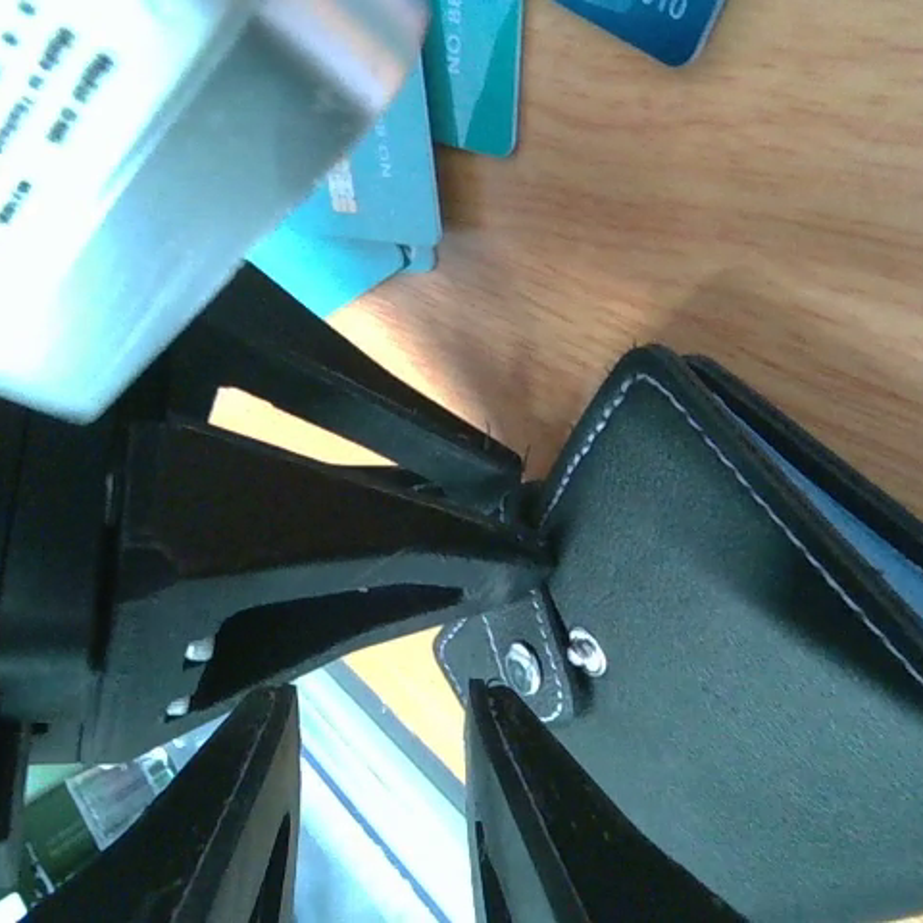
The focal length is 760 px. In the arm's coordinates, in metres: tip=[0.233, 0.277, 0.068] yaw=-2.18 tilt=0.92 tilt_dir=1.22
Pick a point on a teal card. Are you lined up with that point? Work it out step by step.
Teal card: at (470, 56)
Spot straight below the gripper: (609, 566)
Gap right in the picture ≈ -0.049 m
Gap up in the picture ≈ 0.063 m
Picture right, in the arm's axes = (cos(yaw), sin(yaw)) = (cos(-2.18), sin(-2.18)) = (-0.572, -0.820)
Picture up, in the arm's axes = (-sin(yaw), cos(yaw)) = (0.820, -0.572)
Move = gap right × picture right + gap up × picture up = -0.049 × (-0.572, -0.820) + 0.063 × (0.820, -0.572) = (0.080, 0.004) m
Target = tip + move = (0.233, 0.277) + (0.080, 0.004) = (0.313, 0.281) m
Distance to move = √(0.080² + 0.004²) = 0.080 m
Lined up (within 0.02 m)? 0.080 ≥ 0.02, so no
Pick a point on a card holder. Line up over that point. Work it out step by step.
Card holder: at (787, 722)
Spot straight below the gripper: (609, 566)
Gap right in the picture ≈ 0.032 m
Gap up in the picture ≈ -0.002 m
Picture right, in the arm's axes = (cos(yaw), sin(yaw)) = (cos(-2.18), sin(-2.18)) = (-0.572, -0.820)
Picture up, in the arm's axes = (-sin(yaw), cos(yaw)) = (0.820, -0.572)
Move = gap right × picture right + gap up × picture up = 0.032 × (-0.572, -0.820) + (-0.002) × (0.820, -0.572) = (-0.020, -0.025) m
Target = tip + move = (0.233, 0.277) + (-0.020, -0.025) = (0.213, 0.252) m
Distance to move = √((-0.020)² + (-0.025)²) = 0.032 m
Lined up before moving (within 0.02 m)? 0.032 ≥ 0.02, so no
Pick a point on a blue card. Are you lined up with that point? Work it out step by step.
Blue card: at (672, 29)
Spot straight below the gripper: (609, 566)
Gap right in the picture ≈ -0.014 m (measured in the arm's xy plane; from this camera angle, the point appears right of the landing spot)
Gap up in the picture ≈ 0.071 m
Picture right, in the arm's axes = (cos(yaw), sin(yaw)) = (cos(-2.18), sin(-2.18)) = (-0.572, -0.820)
Picture up, in the arm's axes = (-sin(yaw), cos(yaw)) = (0.820, -0.572)
Move = gap right × picture right + gap up × picture up = -0.014 × (-0.572, -0.820) + 0.071 × (0.820, -0.572) = (0.066, -0.029) m
Target = tip + move = (0.233, 0.277) + (0.066, -0.029) = (0.299, 0.248) m
Distance to move = √(0.066² + (-0.029)²) = 0.072 m
Lined up (within 0.02 m)? 0.072 ≥ 0.02, so no
